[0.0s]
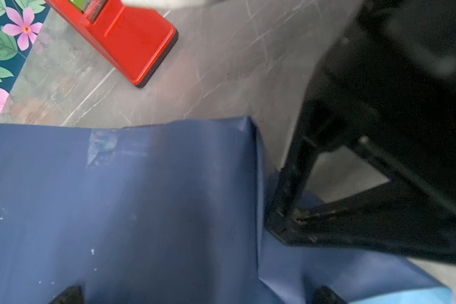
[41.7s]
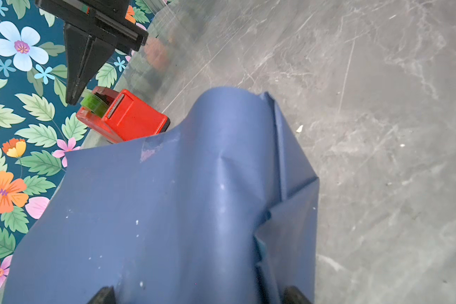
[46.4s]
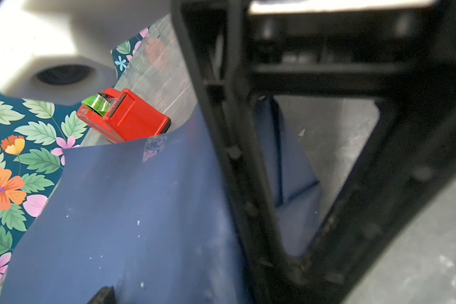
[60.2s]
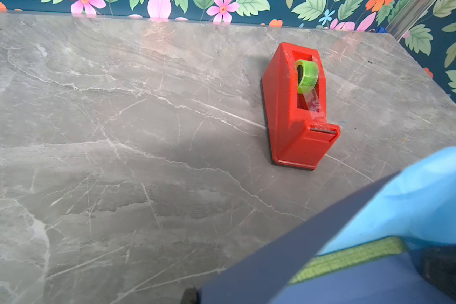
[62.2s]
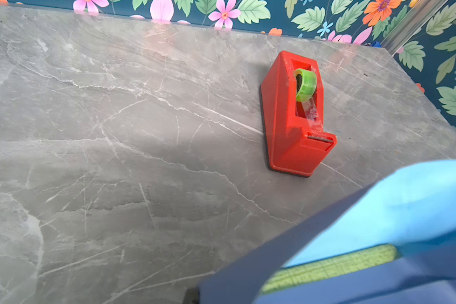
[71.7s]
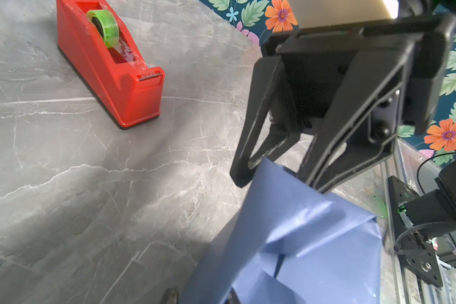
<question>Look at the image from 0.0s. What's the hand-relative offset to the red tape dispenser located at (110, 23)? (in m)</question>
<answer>0.067 meters left / 0.099 meters up / 0.147 meters forward.</answer>
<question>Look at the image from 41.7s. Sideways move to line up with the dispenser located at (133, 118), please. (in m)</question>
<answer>0.076 meters left.</answer>
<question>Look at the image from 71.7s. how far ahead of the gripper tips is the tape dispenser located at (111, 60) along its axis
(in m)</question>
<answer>Approx. 0.230 meters.</answer>
